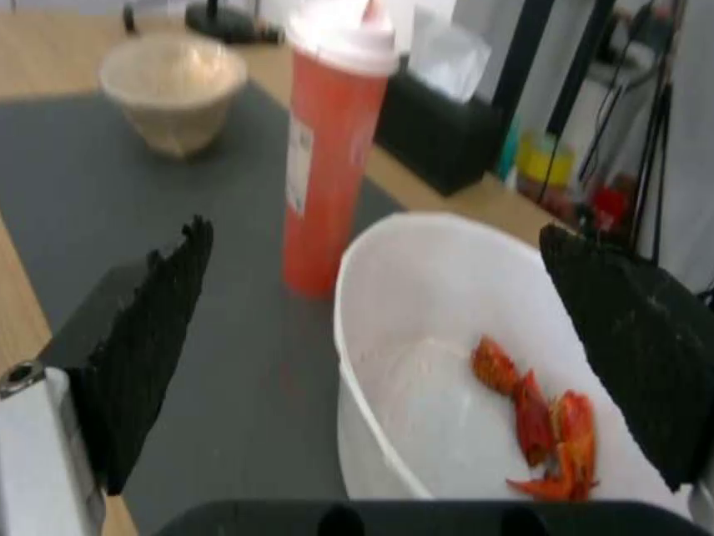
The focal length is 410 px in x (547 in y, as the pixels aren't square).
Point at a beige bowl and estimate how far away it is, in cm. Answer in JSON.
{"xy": [175, 82], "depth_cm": 55.6}
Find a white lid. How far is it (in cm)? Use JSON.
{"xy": [344, 32], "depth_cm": 28.3}
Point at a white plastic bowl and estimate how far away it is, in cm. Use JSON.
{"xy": [428, 282], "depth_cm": 35.4}
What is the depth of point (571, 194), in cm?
87.7
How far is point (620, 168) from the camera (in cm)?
236.0
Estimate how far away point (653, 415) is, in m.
0.09
